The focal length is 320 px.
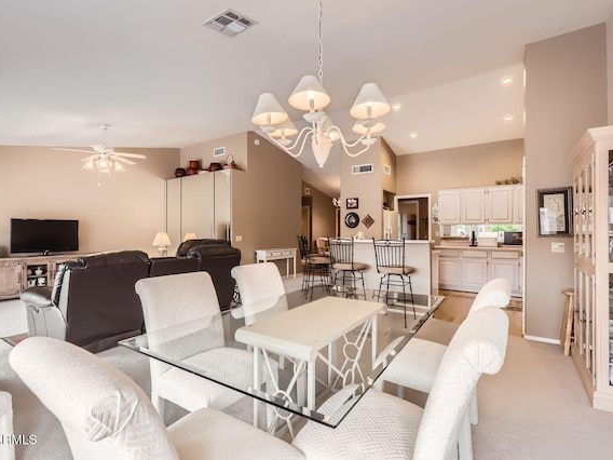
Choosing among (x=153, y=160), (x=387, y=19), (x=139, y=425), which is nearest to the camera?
(x=139, y=425)

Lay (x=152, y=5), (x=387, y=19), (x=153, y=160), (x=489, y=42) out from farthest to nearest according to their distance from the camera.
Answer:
(x=153, y=160)
(x=489, y=42)
(x=387, y=19)
(x=152, y=5)

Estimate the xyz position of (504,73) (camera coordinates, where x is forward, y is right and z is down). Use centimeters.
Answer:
(446, 273, -215)

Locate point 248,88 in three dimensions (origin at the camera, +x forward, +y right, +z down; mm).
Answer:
(4431, -795, -1948)

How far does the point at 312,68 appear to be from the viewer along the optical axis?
157 inches

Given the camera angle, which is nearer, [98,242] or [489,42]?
[489,42]

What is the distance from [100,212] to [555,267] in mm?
7743

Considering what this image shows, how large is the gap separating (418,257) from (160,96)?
4.53 m

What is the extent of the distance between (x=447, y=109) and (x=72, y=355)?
6231 mm

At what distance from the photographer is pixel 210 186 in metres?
7.07

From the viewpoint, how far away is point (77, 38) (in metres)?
2.82

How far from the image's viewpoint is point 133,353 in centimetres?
325

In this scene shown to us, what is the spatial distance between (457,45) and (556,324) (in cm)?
332

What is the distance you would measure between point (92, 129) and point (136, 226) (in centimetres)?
254

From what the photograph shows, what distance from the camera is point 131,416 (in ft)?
2.14

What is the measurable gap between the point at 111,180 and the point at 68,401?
732cm

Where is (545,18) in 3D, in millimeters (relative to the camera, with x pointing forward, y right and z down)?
(3273, 2415, -2132)

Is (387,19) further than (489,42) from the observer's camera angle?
No

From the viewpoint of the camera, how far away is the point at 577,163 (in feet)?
9.89

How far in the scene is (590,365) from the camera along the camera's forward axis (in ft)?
8.34

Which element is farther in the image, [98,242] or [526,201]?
[98,242]

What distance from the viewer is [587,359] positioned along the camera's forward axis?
104 inches

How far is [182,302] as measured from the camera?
207 centimetres
